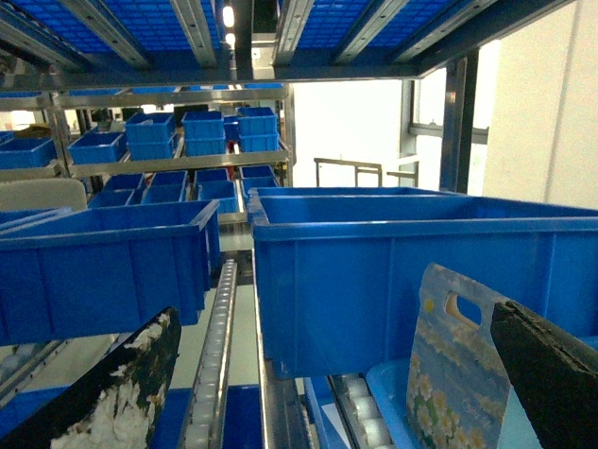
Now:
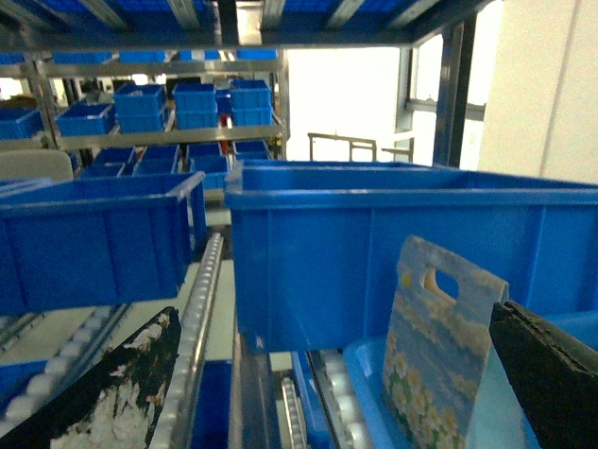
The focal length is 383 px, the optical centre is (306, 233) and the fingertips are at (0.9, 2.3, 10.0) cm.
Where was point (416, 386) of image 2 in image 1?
[441, 407]
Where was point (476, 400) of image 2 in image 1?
[503, 420]
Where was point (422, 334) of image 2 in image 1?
[446, 357]
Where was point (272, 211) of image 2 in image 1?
[298, 242]
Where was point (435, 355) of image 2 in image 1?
[460, 378]
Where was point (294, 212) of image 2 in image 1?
[318, 242]
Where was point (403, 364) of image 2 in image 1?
[428, 387]
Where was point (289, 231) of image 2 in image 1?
[313, 260]
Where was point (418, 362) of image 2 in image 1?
[443, 385]
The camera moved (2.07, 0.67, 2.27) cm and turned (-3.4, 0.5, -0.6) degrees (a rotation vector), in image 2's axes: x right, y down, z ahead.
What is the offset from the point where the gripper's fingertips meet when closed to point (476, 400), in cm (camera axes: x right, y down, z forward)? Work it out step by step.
Same point in image 1: (503, 420)
Lens distortion: small
Without the rotation = (503, 420) rotated by (3.4, -0.5, 0.6) degrees = (492, 394)
Parallax in x = 492 - 476 = 16 px
Pixels from centre = 492 - 306 = 186 px
Depth = (focal length * move right - pixels from centre * move ahead) / parallax = (383 * 2.07 - 186 * 2.27) / 16 = (792.81 - 422.22) / 16 = 370.59 / 16 = 23.2 cm
Right of the camera = (x - centre x) * depth / focal length = (476 - 306) * 23.2 / 383 = 10.3 cm
Down from the camera = (y - centre y) * depth / focal length = (400 - 233) * 23.2 / 383 = 10.1 cm
From the fingertips = (right, down, depth) - fingertips = (10.3, 10.1, 23.2) - (0.9, 2.3, 10.0) = (9.4, 7.8, 13.2) cm
If I closed now, would that point be between the fingertips? no
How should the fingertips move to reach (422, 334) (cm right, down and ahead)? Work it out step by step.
Same point in image 1: (446, 357)
Lens distortion: small
Without the rotation = (446, 357) rotated by (3.4, -0.5, 0.6) degrees = (439, 333)
Parallax in x = 439 - 422 = 17 px
Pixels from centre = 439 - 306 = 133 px
Depth = (focal length * move right - pixels from centre * move ahead) / parallax = (383 * 2.07 - 133 * 2.27) / 17 = (792.81 - 301.91) / 17 = 490.9 / 17 = 28.9 cm
Right of the camera = (x - centre x) * depth / focal length = (422 - 306) * 28.9 / 383 = 8.8 cm
Down from the camera = (y - centre y) * depth / focal length = (334 - 233) * 28.9 / 383 = 7.6 cm
From the fingertips = (right, down, depth) - fingertips = (8.8, 7.6, 28.9) - (0.9, 2.3, 10.0) = (7.9, 5.3, 18.9) cm
If I closed now, would that point be between the fingertips? no
